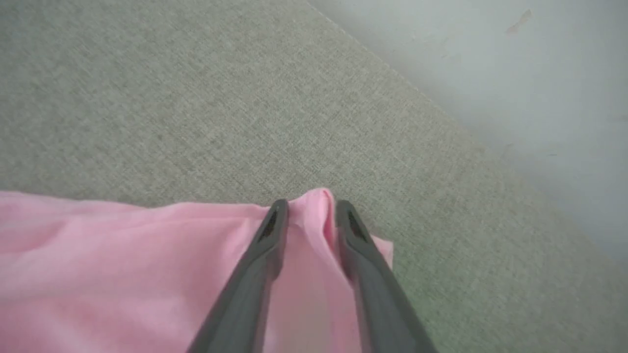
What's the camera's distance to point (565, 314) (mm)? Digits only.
125
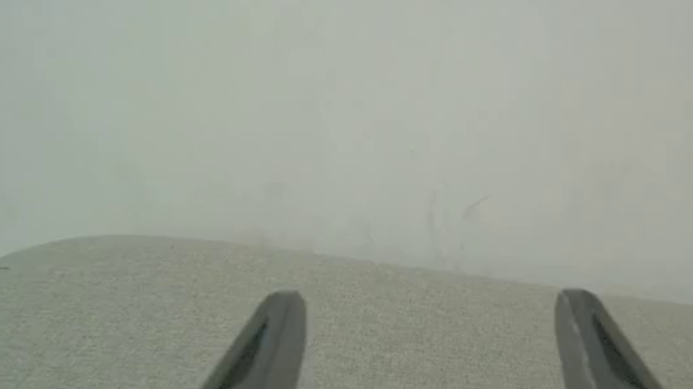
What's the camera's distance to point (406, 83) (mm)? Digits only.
536
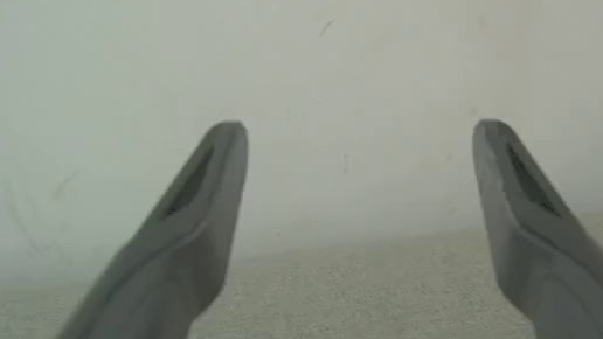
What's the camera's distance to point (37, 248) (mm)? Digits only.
505
